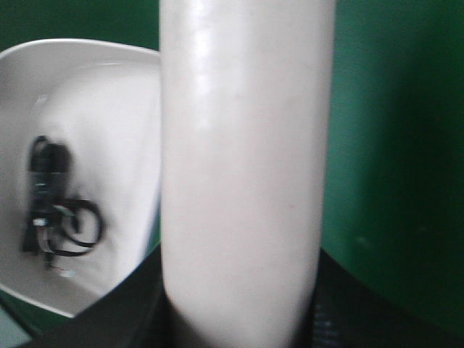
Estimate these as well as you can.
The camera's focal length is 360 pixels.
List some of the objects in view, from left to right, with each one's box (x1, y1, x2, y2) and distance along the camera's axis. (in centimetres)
- white bowl: [0, 39, 161, 317]; 31.2 cm
- black coiled cable: [22, 136, 105, 267]; 30.7 cm

